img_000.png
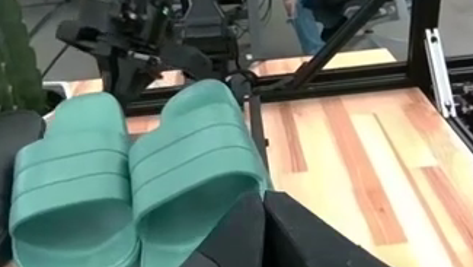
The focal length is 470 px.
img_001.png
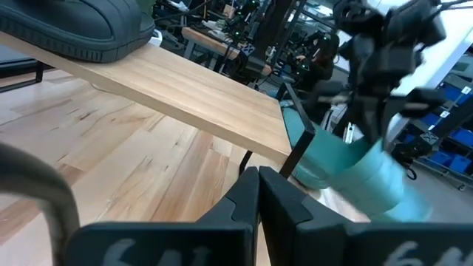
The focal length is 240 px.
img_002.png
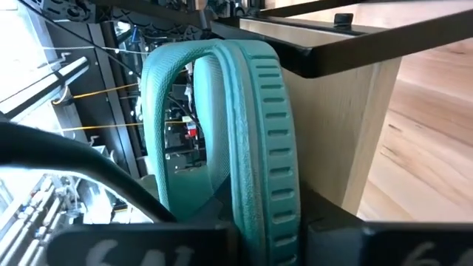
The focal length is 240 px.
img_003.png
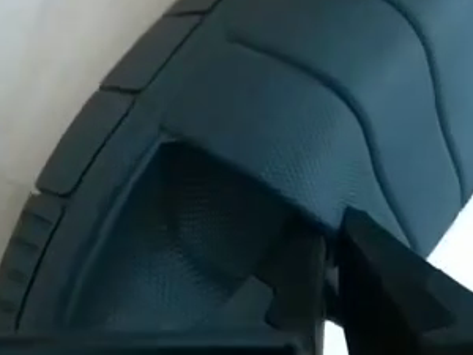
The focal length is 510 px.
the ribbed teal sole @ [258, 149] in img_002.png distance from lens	63 mm
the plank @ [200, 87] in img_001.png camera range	291 mm
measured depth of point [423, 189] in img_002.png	239 mm
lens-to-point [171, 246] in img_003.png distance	121 mm
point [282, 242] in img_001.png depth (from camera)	69 mm
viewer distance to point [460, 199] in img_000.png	603 mm
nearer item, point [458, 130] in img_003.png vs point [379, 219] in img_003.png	point [379, 219] in img_003.png
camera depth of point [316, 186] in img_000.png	652 mm
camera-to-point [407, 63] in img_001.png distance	331 mm
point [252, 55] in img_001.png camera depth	681 mm
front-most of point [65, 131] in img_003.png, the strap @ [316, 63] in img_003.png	the strap @ [316, 63] in img_003.png
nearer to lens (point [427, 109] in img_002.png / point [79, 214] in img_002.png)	point [427, 109] in img_002.png
